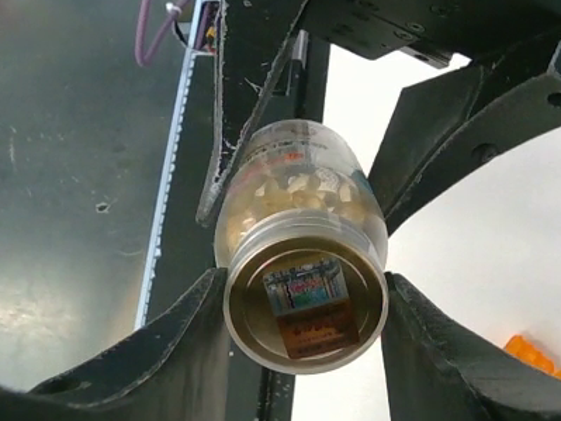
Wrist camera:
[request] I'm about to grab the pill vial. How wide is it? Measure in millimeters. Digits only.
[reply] 47
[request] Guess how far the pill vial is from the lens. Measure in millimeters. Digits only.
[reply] 127
